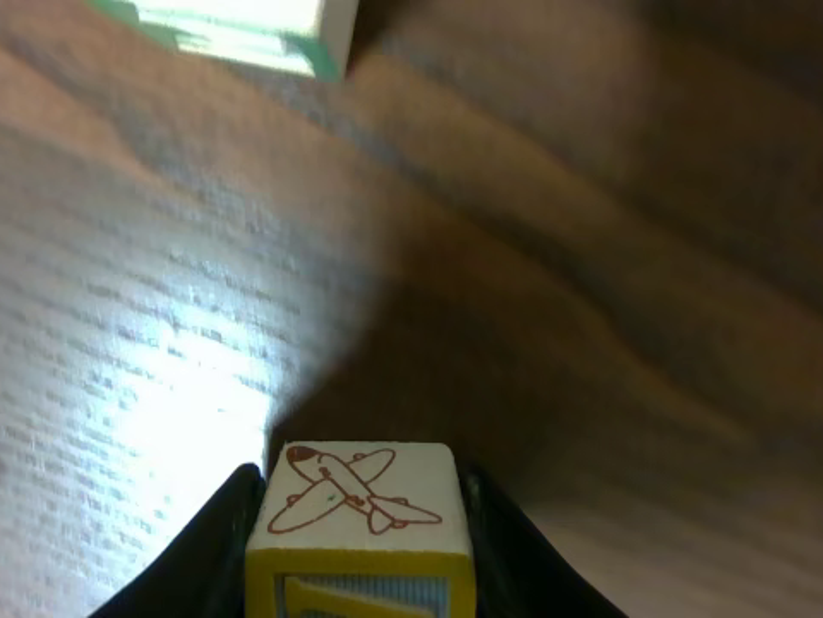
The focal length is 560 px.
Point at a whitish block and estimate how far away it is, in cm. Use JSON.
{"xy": [360, 550], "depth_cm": 7.1}
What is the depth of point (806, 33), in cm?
7.9
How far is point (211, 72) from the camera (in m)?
0.088
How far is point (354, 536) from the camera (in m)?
0.074
